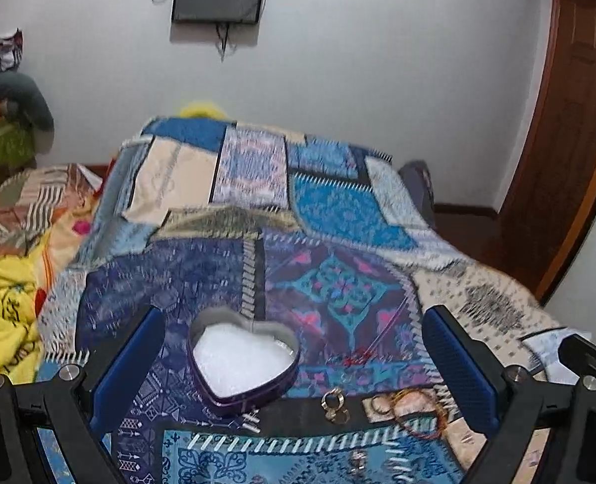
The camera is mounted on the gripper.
How far is the spot at pixel 231,366 from me, looking through this camera (mm)?
~236 millimetres
Does the spot at pixel 216,55 or the spot at pixel 494,178 sit farther from the camera?
the spot at pixel 494,178
How far away does the spot at pixel 186,269 sit from the point where this was shot (mm)?
~340 millimetres
